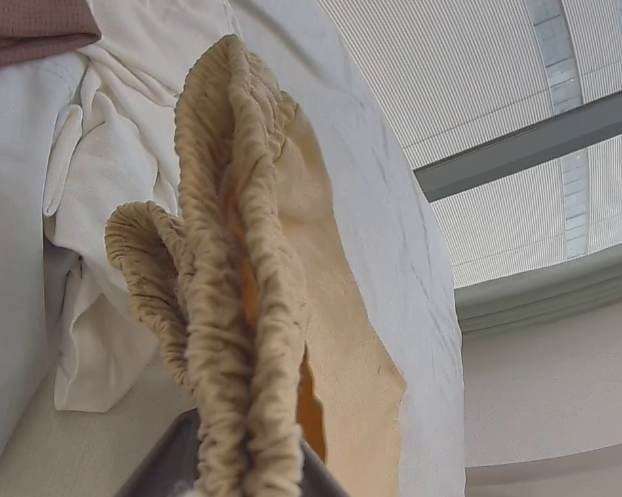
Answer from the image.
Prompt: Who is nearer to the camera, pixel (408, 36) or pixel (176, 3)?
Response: pixel (176, 3)

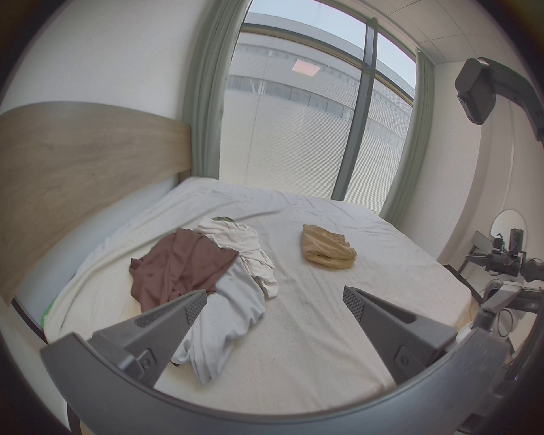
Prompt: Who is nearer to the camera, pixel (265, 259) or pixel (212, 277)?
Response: pixel (212, 277)

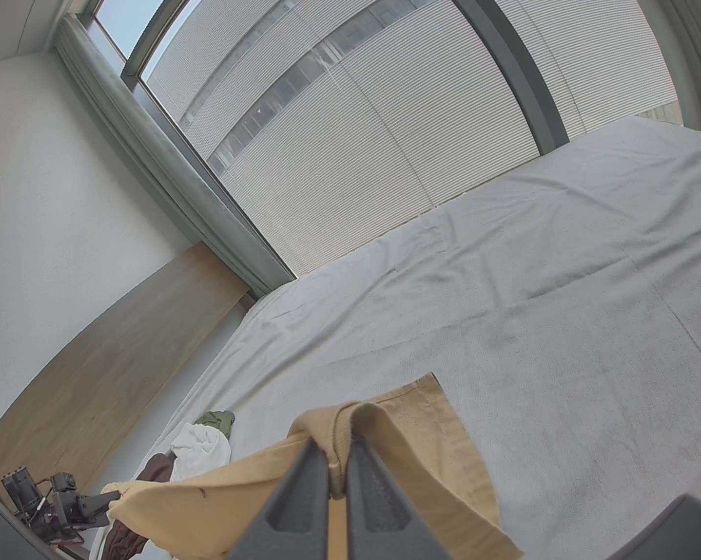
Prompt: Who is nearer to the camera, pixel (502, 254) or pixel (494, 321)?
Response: pixel (494, 321)

